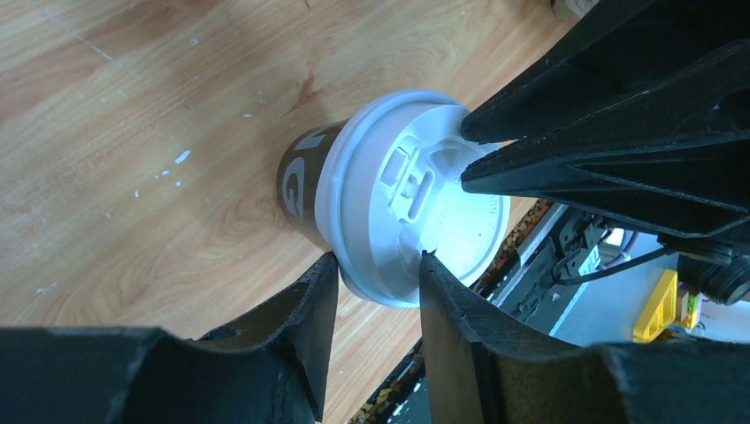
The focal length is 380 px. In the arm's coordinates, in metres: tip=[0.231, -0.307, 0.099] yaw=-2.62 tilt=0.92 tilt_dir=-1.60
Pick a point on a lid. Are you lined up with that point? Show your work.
Lid: pixel (409, 212)
Where the gripper would land if lowered straight down: (378, 260)
Offset right in the picture ≈ 0.005 m
Offset up in the picture ≈ 0.020 m
Picture right, in the arm's axes = (cos(yaw), sin(yaw)) = (cos(-2.62), sin(-2.62)) = (-0.867, -0.498)
Picture up, in the arm's axes = (-sin(yaw), cos(yaw)) = (0.498, -0.867)
Move = offset right · picture right + offset up · picture up = 0.005 · (-0.867, -0.498) + 0.020 · (0.498, -0.867) = (0.006, -0.020) m
New position = tip + move = (0.231, -0.307) + (0.006, -0.020) = (0.237, -0.327) m
Distance to move = √(0.006² + (-0.020)²) = 0.021 m
Lined up (within 0.02 m)? 0.021 ≥ 0.02, so no
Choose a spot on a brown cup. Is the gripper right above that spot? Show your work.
Brown cup: pixel (303, 159)
Where the gripper would land if lowered straight down: (378, 260)
Offset right in the picture ≈ -0.004 m
Offset up in the picture ≈ 0.038 m
Picture right, in the arm's axes = (cos(yaw), sin(yaw)) = (cos(-2.62), sin(-2.62)) = (-0.867, -0.498)
Picture up, in the arm's axes = (-sin(yaw), cos(yaw)) = (0.498, -0.867)
Move = offset right · picture right + offset up · picture up = -0.004 · (-0.867, -0.498) + 0.038 · (0.498, -0.867) = (0.022, -0.031) m
New position = tip + move = (0.231, -0.307) + (0.022, -0.031) = (0.253, -0.338) m
Distance to move = √(0.022² + (-0.031)²) = 0.038 m
Lined up (within 0.02 m)? 0.038 ≥ 0.02, so no
